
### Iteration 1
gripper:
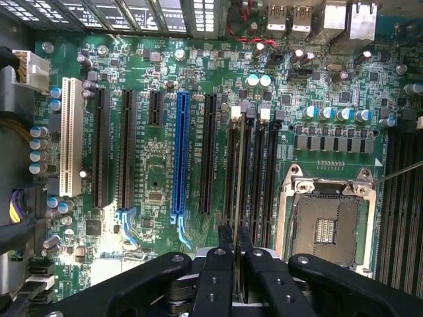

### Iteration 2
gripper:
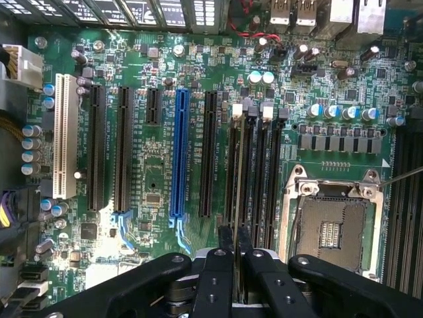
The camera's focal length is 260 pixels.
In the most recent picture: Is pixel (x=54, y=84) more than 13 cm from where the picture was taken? yes
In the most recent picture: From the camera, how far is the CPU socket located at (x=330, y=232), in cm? 19.4 cm or so.
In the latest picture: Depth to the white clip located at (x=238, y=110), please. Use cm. The camera is 17.2 cm from the white clip located at (x=238, y=110).
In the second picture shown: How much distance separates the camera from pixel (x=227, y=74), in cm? About 18.9 cm.
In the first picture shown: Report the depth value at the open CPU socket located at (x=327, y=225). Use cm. About 20.3 cm from the camera.
